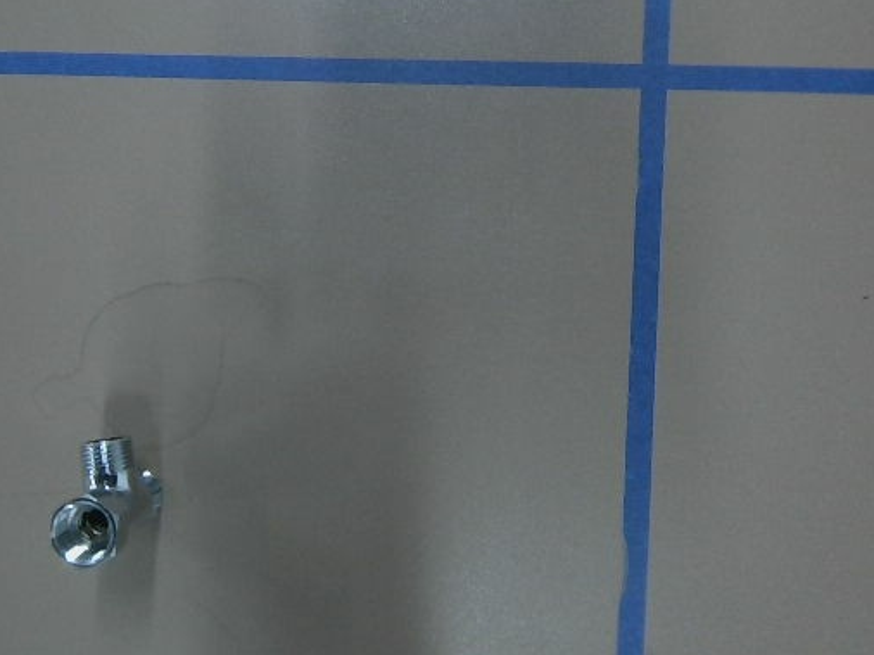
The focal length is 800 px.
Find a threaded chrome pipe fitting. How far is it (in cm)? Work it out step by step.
Position in the image: (88, 522)
Edge pixels: (52, 543), (134, 466)
Size in the image = √((134 − 52)² + (543 − 466)²) = 112 px
Actual size ≈ 4.2 cm
Depth = focal length × actual size ÷ size in the image = 800 × 4.2 ÷ 112 = 30.0 cm
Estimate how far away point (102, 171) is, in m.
0.345
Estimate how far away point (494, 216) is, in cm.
32.6
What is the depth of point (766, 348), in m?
0.313
